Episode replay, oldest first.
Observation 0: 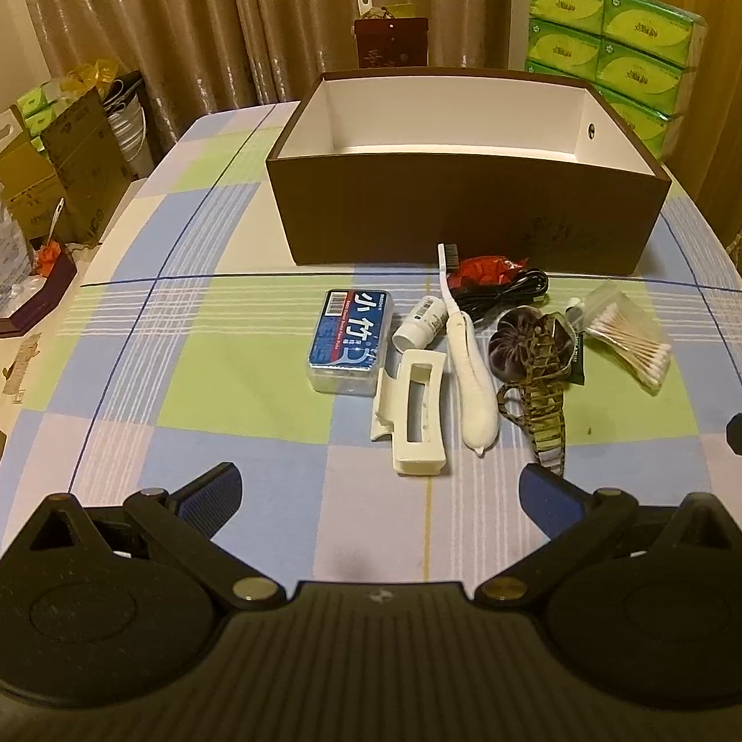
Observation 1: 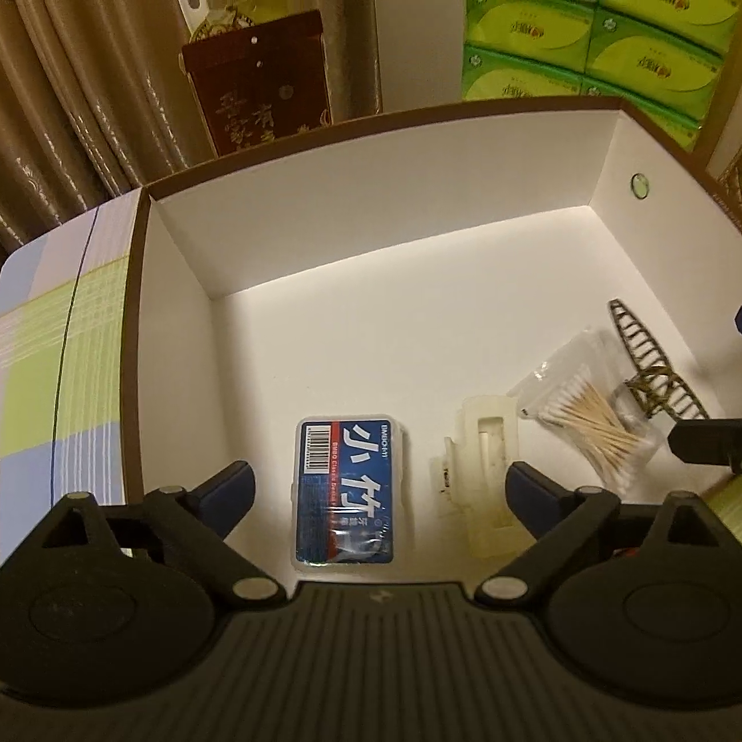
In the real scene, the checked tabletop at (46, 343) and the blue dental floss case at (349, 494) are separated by 29.7 cm, point to point.
